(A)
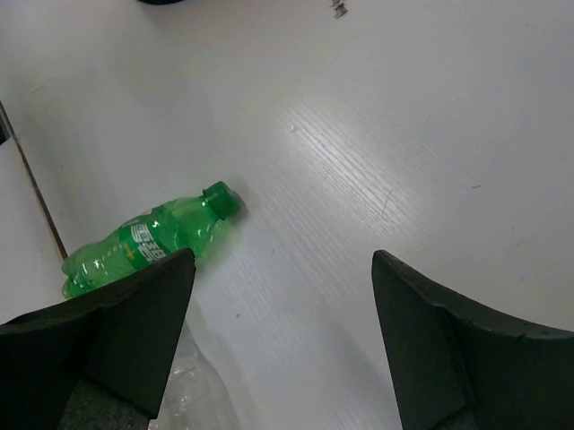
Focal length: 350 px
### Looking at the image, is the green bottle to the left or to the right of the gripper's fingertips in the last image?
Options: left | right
left

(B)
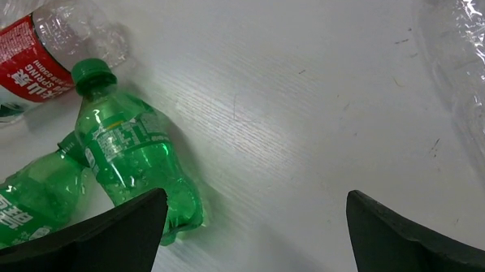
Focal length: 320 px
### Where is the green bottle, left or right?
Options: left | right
left

